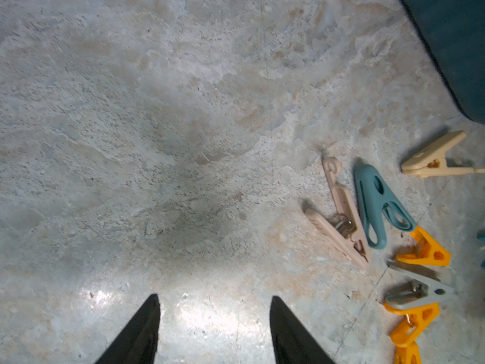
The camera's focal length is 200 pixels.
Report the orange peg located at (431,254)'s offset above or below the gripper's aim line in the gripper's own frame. It's 3.0cm down.
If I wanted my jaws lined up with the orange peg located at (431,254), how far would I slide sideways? 17.1cm right or so.
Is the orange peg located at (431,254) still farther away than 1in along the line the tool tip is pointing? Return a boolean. True
